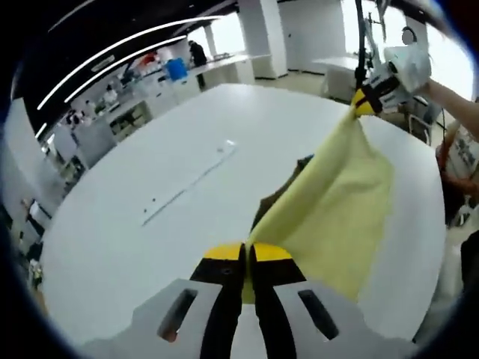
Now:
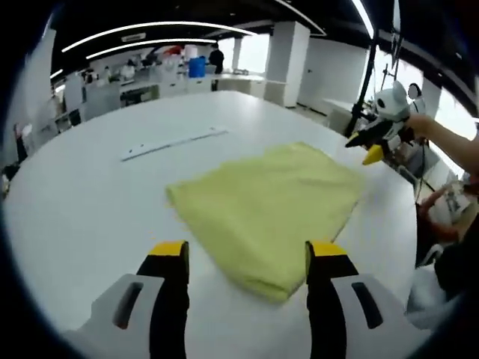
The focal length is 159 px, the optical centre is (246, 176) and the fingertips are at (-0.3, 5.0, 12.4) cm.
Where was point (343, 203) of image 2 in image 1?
[383, 204]
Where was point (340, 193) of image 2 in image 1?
[379, 193]
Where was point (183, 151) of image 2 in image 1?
[202, 193]
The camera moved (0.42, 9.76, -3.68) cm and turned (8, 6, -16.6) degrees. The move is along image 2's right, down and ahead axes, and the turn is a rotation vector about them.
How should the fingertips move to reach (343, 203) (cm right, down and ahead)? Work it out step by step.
Same point in image 1: (383, 204)
Lens distortion: too large to triangulate
Estimated depth ≈ 25.1 cm
Right of the camera ≈ 18.0 cm
Down from the camera ≈ 5.0 cm
From the fingertips = (right, down, depth) - fingertips = (18.0, 5.0, 25.1) - (-0.3, 5.0, 12.4) = (18.3, 0.0, 12.7) cm
If I closed now, would that point be between the fingertips? no
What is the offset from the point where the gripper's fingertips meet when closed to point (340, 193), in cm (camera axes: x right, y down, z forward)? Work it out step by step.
Same point in image 1: (379, 193)
Lens distortion: too large to triangulate
Estimated depth ≈ 27.1 cm
Right of the camera ≈ 18.6 cm
Down from the camera ≈ 3.4 cm
From the fingertips = (right, down, depth) - fingertips = (18.6, 3.4, 27.1) - (-0.3, 5.0, 12.4) = (18.9, -1.6, 14.7) cm
If I closed now, would that point be between the fingertips? no
